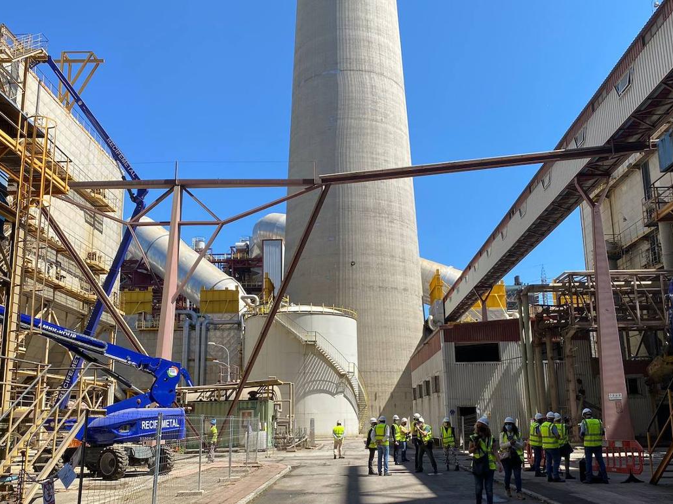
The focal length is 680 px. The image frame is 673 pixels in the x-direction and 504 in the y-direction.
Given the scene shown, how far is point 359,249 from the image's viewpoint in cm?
4866

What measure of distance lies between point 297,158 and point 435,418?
24.4 meters

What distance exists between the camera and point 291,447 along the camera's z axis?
110ft

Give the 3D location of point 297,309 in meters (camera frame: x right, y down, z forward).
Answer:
(-2.57, 3.76, 44.55)

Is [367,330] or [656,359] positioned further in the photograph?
[367,330]

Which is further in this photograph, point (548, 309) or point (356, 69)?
point (356, 69)

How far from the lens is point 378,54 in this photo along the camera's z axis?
52618 millimetres

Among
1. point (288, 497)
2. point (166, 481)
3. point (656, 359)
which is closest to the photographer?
point (288, 497)

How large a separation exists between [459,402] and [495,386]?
1.85 metres

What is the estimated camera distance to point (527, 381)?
2923 cm

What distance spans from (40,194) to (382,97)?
3926cm

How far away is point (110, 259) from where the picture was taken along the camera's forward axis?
1560 inches

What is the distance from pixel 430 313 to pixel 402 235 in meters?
6.25

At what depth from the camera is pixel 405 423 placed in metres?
23.1

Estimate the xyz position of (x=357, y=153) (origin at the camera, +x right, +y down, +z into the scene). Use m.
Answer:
(1.55, -7.25, 49.85)

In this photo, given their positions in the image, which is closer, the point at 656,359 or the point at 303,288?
the point at 656,359

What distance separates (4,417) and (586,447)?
12.2 metres

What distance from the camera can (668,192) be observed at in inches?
1311

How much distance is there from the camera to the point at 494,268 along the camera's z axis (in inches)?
1315

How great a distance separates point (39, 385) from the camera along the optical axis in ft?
45.0

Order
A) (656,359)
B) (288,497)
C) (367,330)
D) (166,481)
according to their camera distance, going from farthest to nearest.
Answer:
(367,330)
(656,359)
(166,481)
(288,497)

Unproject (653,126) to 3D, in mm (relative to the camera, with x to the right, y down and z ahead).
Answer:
(9024, -3578, 19109)

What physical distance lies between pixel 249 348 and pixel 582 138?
2894 centimetres
